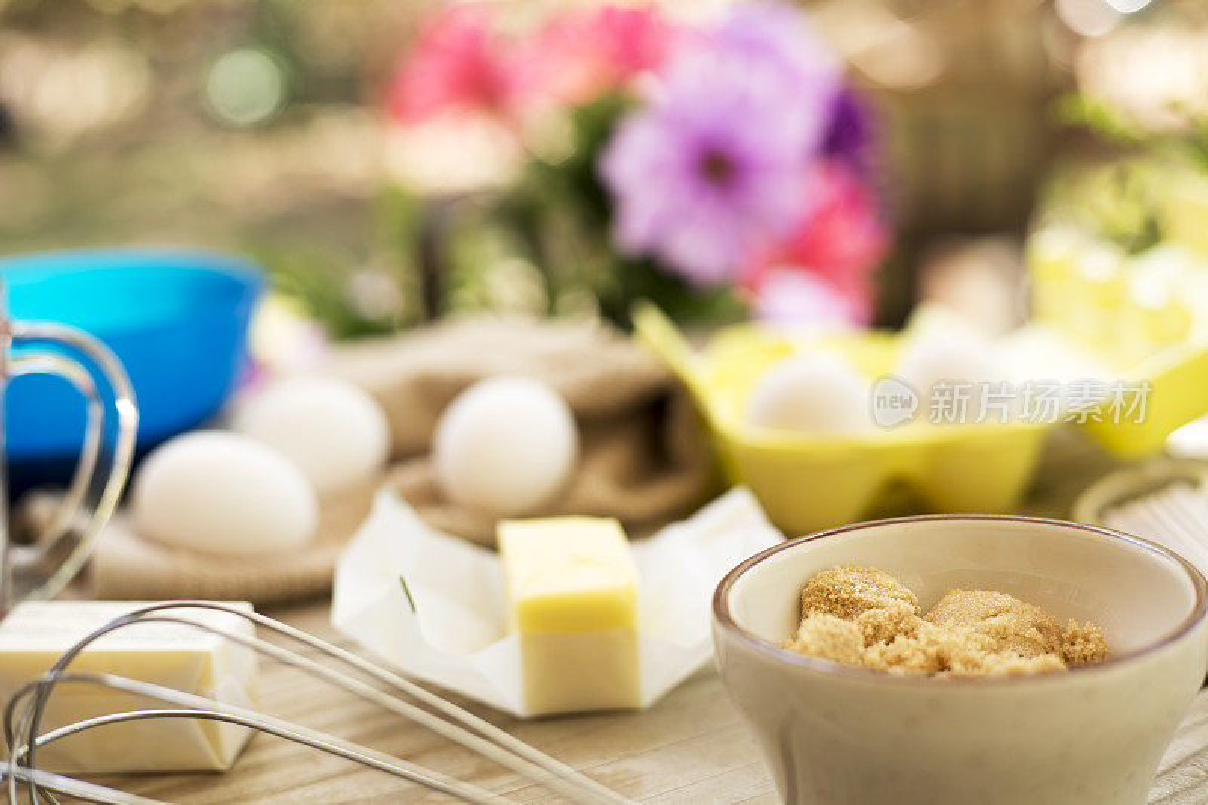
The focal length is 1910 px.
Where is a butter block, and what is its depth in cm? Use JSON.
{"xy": [573, 612], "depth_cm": 50.0}
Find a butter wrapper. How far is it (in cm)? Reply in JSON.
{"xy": [468, 609], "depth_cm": 54.1}
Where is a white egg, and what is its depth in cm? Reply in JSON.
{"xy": [222, 497], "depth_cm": 59.3}
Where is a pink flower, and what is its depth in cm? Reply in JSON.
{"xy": [831, 239], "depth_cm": 79.3}
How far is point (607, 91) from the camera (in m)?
0.780
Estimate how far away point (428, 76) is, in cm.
82.1
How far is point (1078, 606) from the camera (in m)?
0.449
